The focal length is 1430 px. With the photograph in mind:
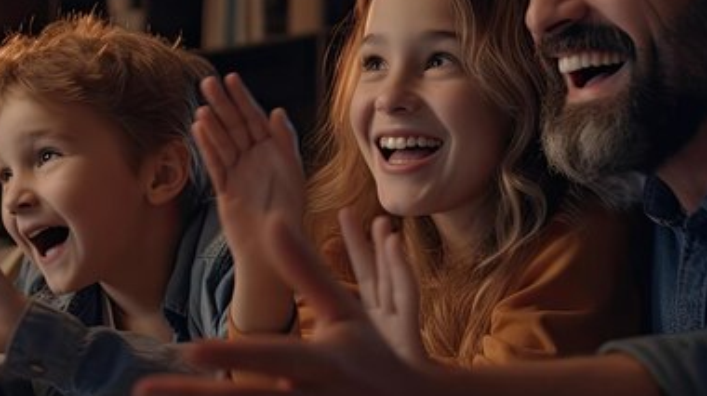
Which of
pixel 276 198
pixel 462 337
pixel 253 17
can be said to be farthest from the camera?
pixel 253 17

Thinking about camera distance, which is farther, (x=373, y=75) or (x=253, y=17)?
(x=253, y=17)

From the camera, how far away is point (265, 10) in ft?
13.9

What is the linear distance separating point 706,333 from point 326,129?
1076 millimetres

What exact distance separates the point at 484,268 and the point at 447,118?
0.49ft

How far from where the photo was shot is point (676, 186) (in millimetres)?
1211

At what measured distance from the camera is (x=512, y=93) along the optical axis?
1384mm

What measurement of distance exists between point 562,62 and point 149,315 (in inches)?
23.0

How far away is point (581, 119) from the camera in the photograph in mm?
1220

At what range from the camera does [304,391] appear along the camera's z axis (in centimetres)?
59

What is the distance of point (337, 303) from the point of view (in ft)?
2.00

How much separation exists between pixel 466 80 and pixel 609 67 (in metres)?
0.19

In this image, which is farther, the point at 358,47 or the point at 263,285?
the point at 358,47

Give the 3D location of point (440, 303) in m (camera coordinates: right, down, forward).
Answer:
(0.08, 0.10, 1.37)

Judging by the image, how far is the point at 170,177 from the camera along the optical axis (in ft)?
5.32

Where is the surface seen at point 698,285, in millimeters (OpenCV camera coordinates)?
(278, 70, 1158)

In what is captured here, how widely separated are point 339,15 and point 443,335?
2.74m

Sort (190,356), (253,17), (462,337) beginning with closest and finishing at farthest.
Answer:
(190,356) < (462,337) < (253,17)

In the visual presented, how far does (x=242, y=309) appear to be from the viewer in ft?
4.02

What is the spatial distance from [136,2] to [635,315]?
3.75m

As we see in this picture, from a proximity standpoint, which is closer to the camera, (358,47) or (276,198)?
(276,198)

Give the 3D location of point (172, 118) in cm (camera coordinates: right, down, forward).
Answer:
(-21, -9, 165)

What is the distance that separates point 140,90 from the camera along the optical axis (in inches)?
64.0
